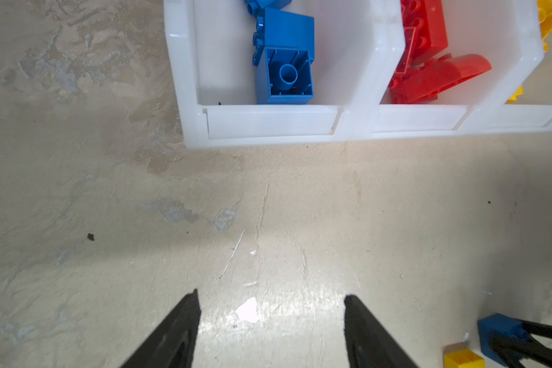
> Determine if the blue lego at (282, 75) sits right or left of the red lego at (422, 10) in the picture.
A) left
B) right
A
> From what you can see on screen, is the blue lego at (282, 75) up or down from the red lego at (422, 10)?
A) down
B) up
A
